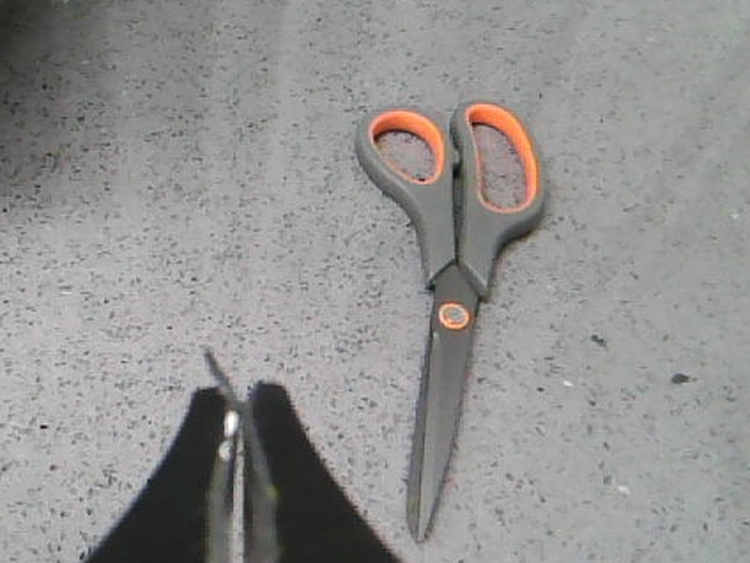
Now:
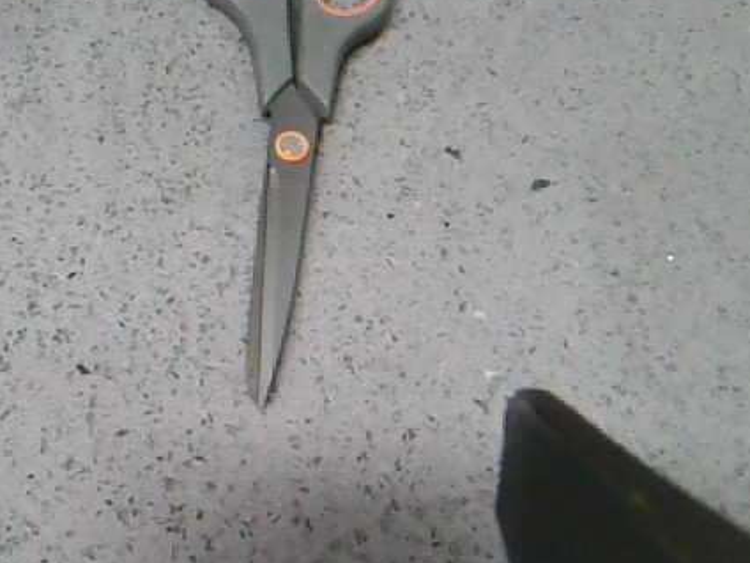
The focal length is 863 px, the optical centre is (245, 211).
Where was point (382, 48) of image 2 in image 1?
[534, 244]
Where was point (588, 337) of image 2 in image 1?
[726, 524]
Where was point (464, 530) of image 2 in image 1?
out of view
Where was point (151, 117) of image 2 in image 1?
[330, 280]
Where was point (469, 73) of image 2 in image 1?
[613, 274]
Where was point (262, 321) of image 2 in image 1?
[423, 464]
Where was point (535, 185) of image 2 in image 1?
[675, 378]
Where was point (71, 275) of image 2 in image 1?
hidden
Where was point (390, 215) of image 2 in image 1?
[539, 388]
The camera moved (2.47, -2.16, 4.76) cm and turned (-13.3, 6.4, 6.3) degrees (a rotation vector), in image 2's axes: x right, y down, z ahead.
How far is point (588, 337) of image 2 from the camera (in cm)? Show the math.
Match in image 1: (726, 524)
Lens distortion: small
With the camera's turn undone = (726, 524) rotated by (13.3, -6.4, -6.3) degrees = (606, 258)
Parallax in y = 258 - 337 = -79 px
Pixels from centre = 258 - 211 = 47 px
Depth = (focal length * move down - pixels from centre * move ahead) / parallax = (863 * (-2.16) - 47 * 4.76) / (-79) = (-1864.08 - 223.72) / (-79) = -2087.8 / (-79) = 26.4 cm
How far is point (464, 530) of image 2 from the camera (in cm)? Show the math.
Match in image 1: out of view, so can't triangulate
Depth ≈ 22.8 cm
